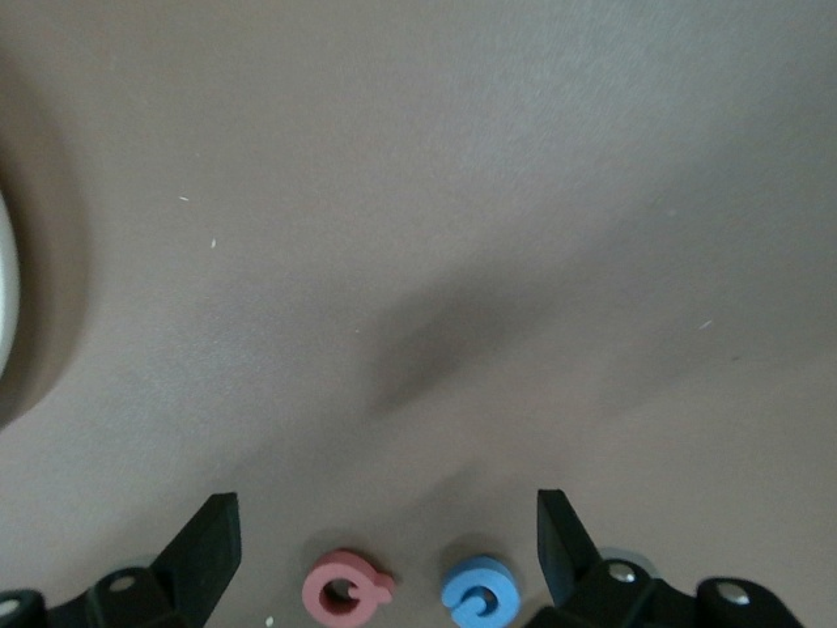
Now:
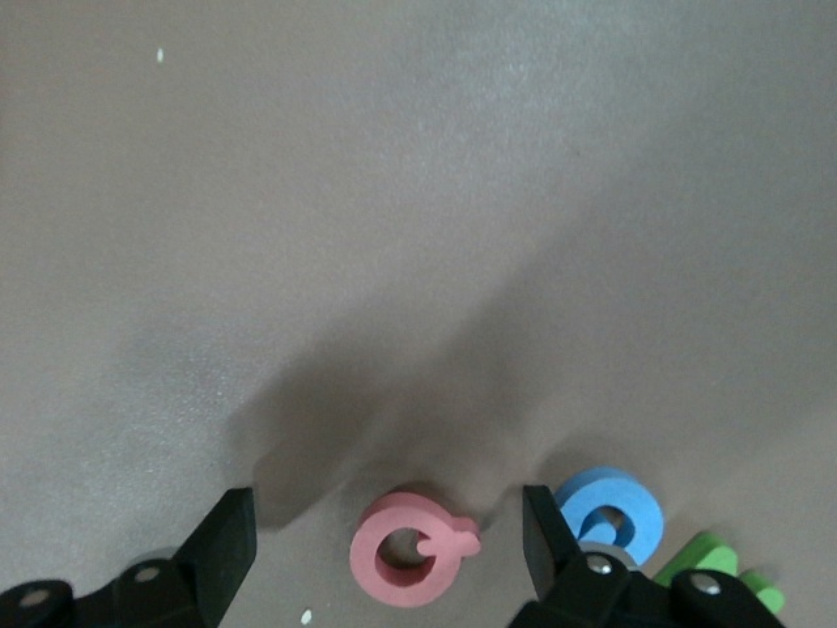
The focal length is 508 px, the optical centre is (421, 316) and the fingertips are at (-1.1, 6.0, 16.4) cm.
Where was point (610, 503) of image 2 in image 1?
[483, 584]
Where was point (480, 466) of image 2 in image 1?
[399, 543]
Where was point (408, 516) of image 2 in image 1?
[345, 571]
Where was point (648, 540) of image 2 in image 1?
[506, 614]
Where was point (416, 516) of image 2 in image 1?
[350, 572]
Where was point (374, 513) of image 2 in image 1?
[322, 564]
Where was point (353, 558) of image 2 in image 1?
[305, 591]
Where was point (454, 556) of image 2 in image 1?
[372, 602]
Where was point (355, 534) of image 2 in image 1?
[307, 577]
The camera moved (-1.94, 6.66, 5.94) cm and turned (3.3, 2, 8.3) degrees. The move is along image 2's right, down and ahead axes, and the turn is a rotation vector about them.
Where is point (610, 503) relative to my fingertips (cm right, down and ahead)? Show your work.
In image 1: (483, 584)
Lens distortion: small
Without the rotation = (483, 584) rotated by (-3.3, -2, -8.3) degrees = (508, 610)
Parallax in y = 610 - 503 = 107 px
Pixels from centre = 610 - 316 = 294 px
Depth = (focal length · move down - pixels from centre · move ahead) / parallax = (508 · 6.66 - 294 · 5.94) / 107 = (3383.28 - 1746.36) / 107 = 1636.92 / 107 = 15.3 cm
Right of the camera = (x - centre x) · depth / focal length = (610 - 421) · 15.3 / 508 = 5.7 cm
Down from the camera = (y - centre y) · depth / focal length = (503 - 316) · 15.3 / 508 = 5.6 cm
Offset = (right, down, depth) - fingertips = (5.7, 5.6, 15.3) - (-1.1, 6.0, 16.4) = (6.8, -0.4, -1.1) cm
Between the fingers? no
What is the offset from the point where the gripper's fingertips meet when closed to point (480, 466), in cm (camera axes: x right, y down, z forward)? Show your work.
In image 1: (399, 543)
Lens distortion: small
Without the rotation = (399, 543) rotated by (-3.3, -2, -8.3) degrees = (417, 581)
Parallax in y = 581 - 466 = 115 px
Pixels from centre = 581 - 316 = 265 px
Depth = (focal length · move down - pixels from centre · move ahead) / parallax = (508 · 6.66 - 265 · 5.94) / 115 = (3383.28 - 1574.1) / 115 = 1809.18 / 115 = 15.7 cm
Right of the camera = (x - centre x) · depth / focal length = (480 - 421) · 15.7 / 508 = 1.8 cm
Down from the camera = (y - centre y) · depth / focal length = (466 - 316) · 15.7 / 508 = 4.6 cm
Offset = (right, down, depth) - fingertips = (1.8, 4.6, 15.7) - (-1.1, 6.0, 16.4) = (2.9, -1.4, -0.7) cm
Between the fingers? maybe
